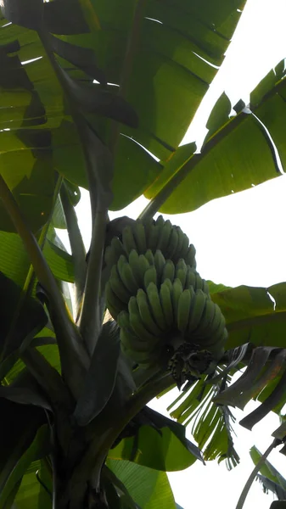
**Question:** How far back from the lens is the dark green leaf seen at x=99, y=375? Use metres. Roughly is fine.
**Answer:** Roughly 2.3 m.

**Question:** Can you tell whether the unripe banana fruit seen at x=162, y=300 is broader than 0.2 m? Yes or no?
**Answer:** Yes.

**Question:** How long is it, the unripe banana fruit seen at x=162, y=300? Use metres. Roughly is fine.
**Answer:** Roughly 0.5 m.

